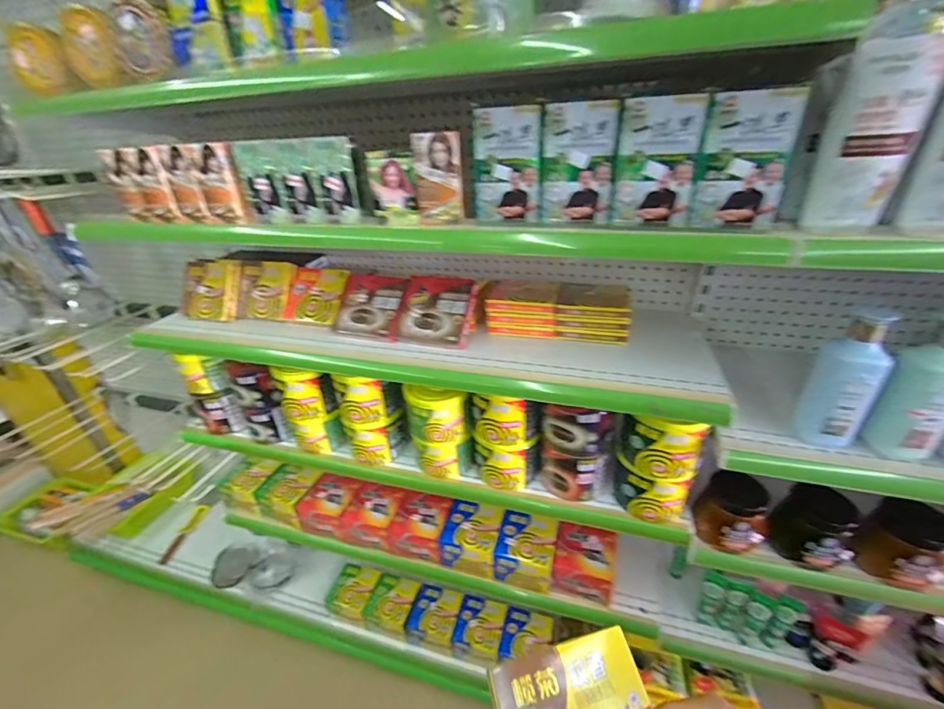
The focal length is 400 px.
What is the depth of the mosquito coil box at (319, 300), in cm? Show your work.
Endpoints: (326, 268), (309, 324)
Actual span: about 13.7 cm
Apparent span = sqrt((326 - 309)^2 + (324 - 268)^2) = 59 px
Distance from the camera = focal length * actual span / apparent span = 400 * 13.7 / 59 = 92.9 cm
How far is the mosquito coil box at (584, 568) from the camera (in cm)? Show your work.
Endpoints: (591, 526), (579, 597)
Actual span: about 18.0 cm
Apparent span = sqrt((591 - 579)^2 + (597 - 526)^2) = 72 px
Distance from the camera = focal length * actual span / apparent span = 400 * 18.0 / 72 = 100.0 cm
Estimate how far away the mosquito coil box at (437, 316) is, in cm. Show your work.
Endpoints: (399, 313), (475, 313)
Actual span: about 15.5 cm
Apparent span = 475 - 399 = 76 px
Distance from the camera = focal length * actual span / apparent span = 400 * 15.5 / 76 = 81.6 cm
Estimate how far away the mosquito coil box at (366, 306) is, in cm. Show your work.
Endpoints: (379, 274), (362, 337)
Actual span: about 14.0 cm
Apparent span = sqrt((379 - 362)^2 + (337 - 274)^2) = 65 px
Distance from the camera = focal length * actual span / apparent span = 400 * 14.0 / 65 = 86.2 cm
